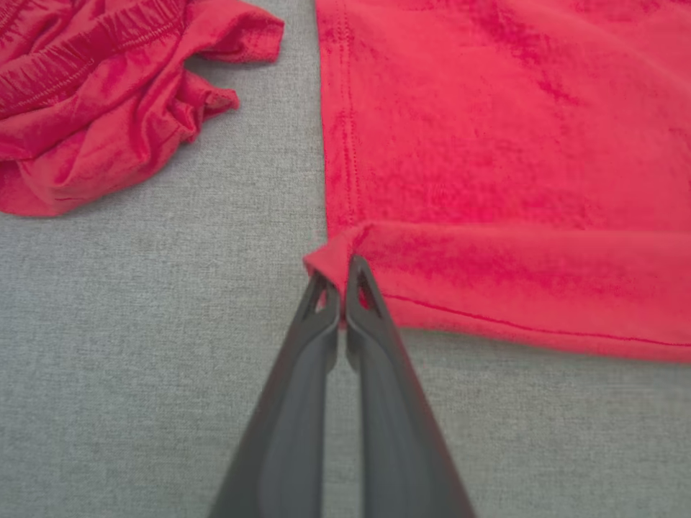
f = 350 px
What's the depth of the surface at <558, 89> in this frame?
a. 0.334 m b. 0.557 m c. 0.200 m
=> c. 0.200 m
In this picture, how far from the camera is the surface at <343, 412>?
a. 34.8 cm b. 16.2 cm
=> b. 16.2 cm
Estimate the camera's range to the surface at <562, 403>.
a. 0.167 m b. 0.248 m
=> a. 0.167 m
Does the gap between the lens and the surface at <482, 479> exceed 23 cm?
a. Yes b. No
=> b. No
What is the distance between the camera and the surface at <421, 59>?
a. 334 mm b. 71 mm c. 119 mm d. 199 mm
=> d. 199 mm
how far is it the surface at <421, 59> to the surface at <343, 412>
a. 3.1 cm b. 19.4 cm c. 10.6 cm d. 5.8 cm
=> b. 19.4 cm
